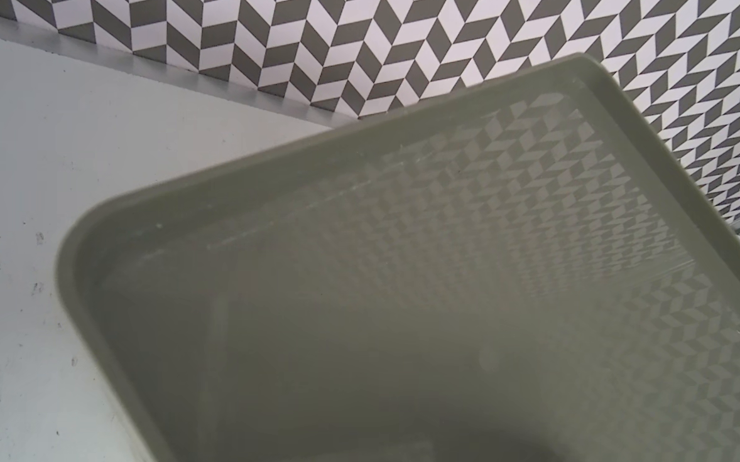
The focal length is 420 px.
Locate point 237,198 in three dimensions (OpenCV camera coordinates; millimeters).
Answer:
(-28, -6, 90)

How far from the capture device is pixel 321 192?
9.8 centimetres

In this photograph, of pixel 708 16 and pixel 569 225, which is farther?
pixel 708 16

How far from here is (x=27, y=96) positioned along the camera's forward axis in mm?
291

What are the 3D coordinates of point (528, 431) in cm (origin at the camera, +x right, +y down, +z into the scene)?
(3.8, 4.5, 9.9)

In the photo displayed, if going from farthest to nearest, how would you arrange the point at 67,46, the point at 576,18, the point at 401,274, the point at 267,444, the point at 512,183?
the point at 576,18 → the point at 67,46 → the point at 512,183 → the point at 401,274 → the point at 267,444

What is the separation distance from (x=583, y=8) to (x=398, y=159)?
1.128 feet

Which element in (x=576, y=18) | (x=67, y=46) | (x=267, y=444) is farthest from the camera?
(x=576, y=18)

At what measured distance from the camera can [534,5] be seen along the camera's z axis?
35.9 cm

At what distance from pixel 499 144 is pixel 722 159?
62.9 cm

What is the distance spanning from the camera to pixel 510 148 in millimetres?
129

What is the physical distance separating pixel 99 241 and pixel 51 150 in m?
0.265

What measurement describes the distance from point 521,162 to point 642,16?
0.346 metres

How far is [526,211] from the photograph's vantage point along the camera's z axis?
12.5 cm

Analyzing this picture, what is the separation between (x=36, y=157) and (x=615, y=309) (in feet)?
1.095

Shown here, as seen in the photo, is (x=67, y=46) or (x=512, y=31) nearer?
(x=67, y=46)

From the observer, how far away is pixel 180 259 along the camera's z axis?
0.086m

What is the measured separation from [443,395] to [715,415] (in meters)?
0.091

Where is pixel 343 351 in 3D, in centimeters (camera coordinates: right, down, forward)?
(-0.6, 2.6, 9.3)

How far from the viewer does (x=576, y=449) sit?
0.331 ft

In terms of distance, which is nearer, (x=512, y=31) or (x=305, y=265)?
(x=305, y=265)

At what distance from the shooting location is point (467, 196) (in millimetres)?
117

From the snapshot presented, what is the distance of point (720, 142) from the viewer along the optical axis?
0.552 meters
